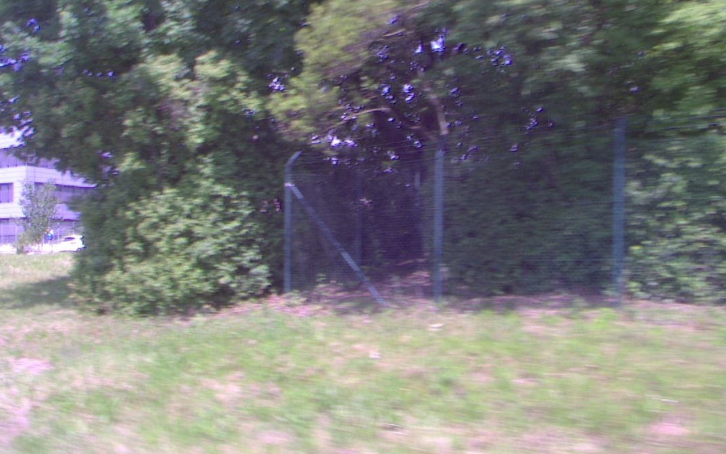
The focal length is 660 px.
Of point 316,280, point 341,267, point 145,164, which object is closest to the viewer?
point 145,164

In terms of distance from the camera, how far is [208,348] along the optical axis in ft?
26.2

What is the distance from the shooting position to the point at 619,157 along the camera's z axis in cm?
974

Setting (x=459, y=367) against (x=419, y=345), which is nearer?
(x=459, y=367)

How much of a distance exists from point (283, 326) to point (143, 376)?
2.30m

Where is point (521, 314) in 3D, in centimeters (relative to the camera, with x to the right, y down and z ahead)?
(214, 113, 876)

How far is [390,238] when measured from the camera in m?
15.9

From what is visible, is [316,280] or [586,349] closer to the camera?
[586,349]

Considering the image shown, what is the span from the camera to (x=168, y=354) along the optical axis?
787 cm

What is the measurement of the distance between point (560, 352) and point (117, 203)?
7.85 meters

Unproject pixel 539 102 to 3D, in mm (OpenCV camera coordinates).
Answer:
(2794, -1876, 10345)

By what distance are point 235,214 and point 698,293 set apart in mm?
7471

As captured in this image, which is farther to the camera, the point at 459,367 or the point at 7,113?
the point at 7,113

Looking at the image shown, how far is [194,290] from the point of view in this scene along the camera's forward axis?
35.7 ft

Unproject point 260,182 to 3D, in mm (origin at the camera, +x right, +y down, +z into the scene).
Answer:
(-1817, -758, 12015)

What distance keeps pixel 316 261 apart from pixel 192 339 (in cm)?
507

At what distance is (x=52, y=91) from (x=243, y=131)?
301 cm

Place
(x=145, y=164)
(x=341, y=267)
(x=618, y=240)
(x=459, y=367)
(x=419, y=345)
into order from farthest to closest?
(x=341, y=267), (x=145, y=164), (x=618, y=240), (x=419, y=345), (x=459, y=367)

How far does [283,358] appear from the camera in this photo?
722cm

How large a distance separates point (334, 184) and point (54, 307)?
6.44m

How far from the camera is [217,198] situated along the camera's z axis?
11379mm

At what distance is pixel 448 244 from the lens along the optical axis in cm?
1105

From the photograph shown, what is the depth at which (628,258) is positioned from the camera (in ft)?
32.1
